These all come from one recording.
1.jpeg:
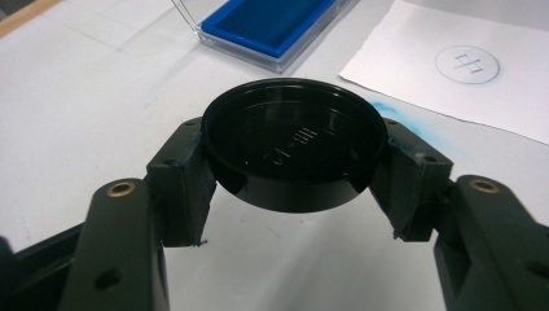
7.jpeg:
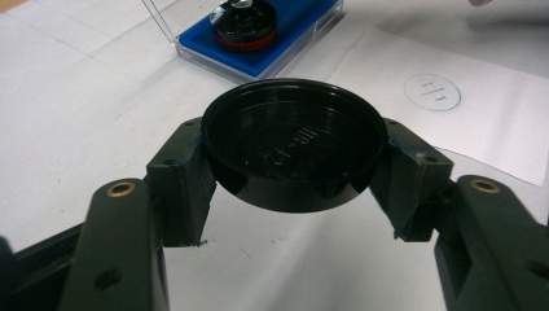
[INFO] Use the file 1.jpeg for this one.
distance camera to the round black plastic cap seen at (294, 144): 91mm.
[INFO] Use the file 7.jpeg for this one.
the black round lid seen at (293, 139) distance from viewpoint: 109mm.
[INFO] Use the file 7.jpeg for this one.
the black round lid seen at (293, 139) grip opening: 58mm.
